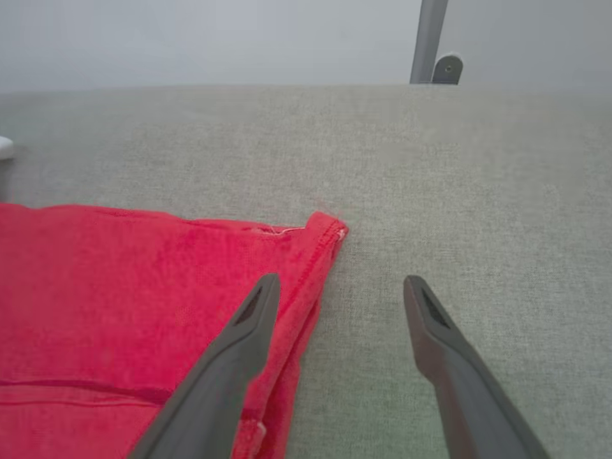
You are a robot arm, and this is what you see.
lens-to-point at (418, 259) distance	7 inches
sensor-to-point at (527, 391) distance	6 inches
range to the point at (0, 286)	8 inches
